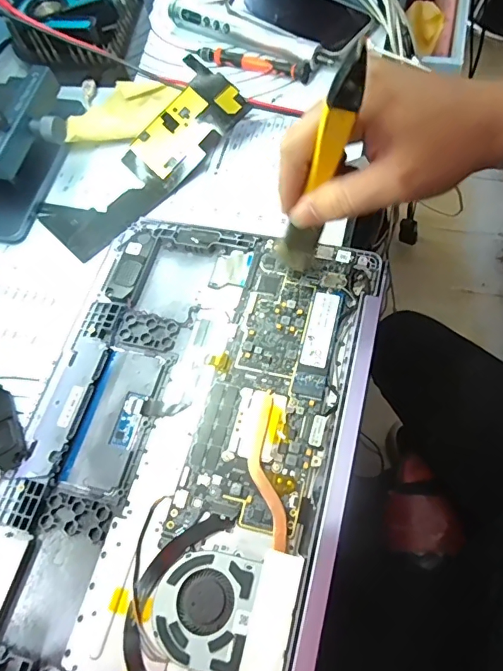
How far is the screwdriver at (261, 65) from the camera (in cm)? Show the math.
Edge pixels: (197, 50), (311, 73)
Actual span parallel to the image plane ≈ 11.5 cm
Span in pixels = sqrt((311 - 197)^2 + (73 - 50)^2) = 116 px
Focal length ≈ 460 px
Distance = focal length * actual span / span in pixels = 460 * 11.5 / 116 = 45.6 cm
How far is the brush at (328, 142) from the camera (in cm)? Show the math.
Edge pixels: (363, 42), (290, 267)
Actual span parallel to the image plane ≈ 13.4 cm
Span in pixels = sqrt((363 - 290)^2 + (267 - 42)^2) = 237 px
Distance = focal length * actual span / span in pixels = 460 * 13.4 / 237 = 26.0 cm
